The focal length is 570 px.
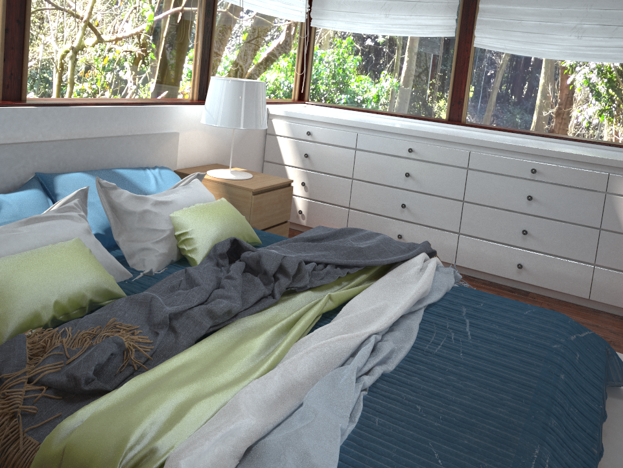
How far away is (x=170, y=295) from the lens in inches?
77.2

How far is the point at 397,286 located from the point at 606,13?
2.53 metres

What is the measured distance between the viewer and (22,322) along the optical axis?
1764 millimetres

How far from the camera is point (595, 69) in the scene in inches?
146

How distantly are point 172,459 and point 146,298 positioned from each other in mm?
717

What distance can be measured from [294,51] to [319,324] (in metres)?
3.08

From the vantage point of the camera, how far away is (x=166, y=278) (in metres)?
2.16

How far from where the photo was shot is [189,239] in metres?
2.52

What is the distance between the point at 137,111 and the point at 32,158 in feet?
2.24

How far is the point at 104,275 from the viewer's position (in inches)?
80.4

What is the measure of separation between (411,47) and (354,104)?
0.67 metres

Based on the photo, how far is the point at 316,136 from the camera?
4034mm

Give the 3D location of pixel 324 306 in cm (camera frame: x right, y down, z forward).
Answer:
(5, 25, 215)

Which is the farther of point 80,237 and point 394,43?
point 394,43

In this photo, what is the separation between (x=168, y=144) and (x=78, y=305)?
5.16 ft

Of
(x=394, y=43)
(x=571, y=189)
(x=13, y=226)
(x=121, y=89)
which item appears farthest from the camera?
(x=394, y=43)

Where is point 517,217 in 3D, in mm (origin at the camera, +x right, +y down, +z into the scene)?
(1251, -102, 3490)

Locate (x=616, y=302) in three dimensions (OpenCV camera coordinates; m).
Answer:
(1.72, 0.37, 3.34)

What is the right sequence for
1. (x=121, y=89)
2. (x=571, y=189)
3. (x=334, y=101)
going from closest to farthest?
(x=121, y=89), (x=571, y=189), (x=334, y=101)

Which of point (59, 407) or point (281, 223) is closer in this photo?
point (59, 407)

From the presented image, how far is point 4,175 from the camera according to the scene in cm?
246

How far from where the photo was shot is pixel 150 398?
143 cm
